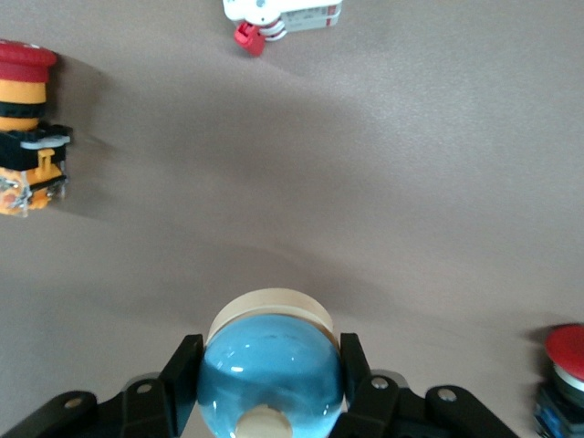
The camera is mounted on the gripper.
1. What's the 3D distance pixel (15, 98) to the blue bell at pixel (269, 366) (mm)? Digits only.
155
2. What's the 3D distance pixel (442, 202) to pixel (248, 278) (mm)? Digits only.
110
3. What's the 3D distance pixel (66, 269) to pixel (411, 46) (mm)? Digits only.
217
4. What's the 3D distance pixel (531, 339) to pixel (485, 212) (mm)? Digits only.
83
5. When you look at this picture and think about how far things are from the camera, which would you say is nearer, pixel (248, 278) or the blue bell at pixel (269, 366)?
blue bell at pixel (269, 366)
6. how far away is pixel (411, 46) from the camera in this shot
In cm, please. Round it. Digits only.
16
